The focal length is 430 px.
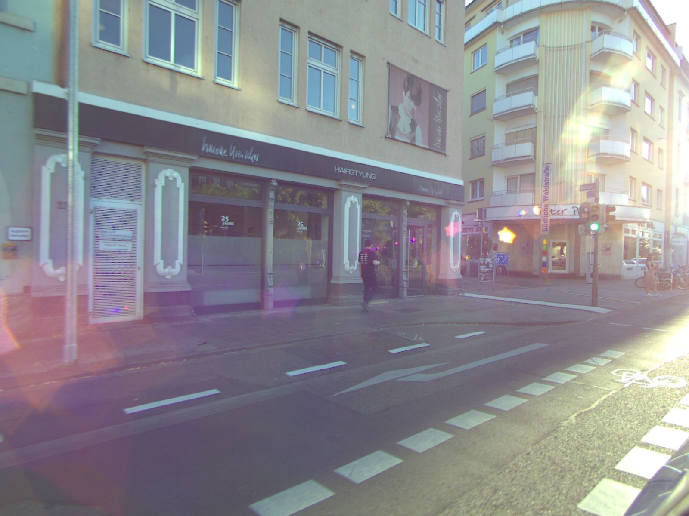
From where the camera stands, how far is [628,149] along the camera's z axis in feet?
88.2

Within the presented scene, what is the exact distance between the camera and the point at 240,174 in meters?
9.60

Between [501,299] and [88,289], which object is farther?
[501,299]

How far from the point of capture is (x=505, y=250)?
30103mm

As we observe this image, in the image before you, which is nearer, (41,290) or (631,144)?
(41,290)

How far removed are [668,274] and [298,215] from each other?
1914 cm

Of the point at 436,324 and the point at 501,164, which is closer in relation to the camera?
the point at 436,324

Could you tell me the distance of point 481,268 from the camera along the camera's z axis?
1675cm

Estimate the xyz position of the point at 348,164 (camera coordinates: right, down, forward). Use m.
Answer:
(0.11, -2.39, 11.40)

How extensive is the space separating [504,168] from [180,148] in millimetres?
26737

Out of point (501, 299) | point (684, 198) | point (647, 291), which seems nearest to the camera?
point (501, 299)

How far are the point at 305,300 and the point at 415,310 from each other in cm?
280

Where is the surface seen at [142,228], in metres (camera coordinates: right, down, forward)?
(-3.90, -0.55, 8.15)

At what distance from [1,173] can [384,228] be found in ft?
47.2

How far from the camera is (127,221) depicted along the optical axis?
26.2ft

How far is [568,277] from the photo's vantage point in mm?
26739

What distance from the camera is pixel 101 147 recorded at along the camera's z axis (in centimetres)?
747

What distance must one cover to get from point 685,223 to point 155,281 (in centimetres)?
4629

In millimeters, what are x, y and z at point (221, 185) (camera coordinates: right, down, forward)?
(-3157, -1784, 10814)

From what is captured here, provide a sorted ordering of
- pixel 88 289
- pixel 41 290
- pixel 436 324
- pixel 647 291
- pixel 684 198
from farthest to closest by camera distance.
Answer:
1. pixel 684 198
2. pixel 647 291
3. pixel 436 324
4. pixel 88 289
5. pixel 41 290

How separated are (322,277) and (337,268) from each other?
0.47m

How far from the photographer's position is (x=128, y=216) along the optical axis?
797 centimetres

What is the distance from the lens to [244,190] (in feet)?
38.2
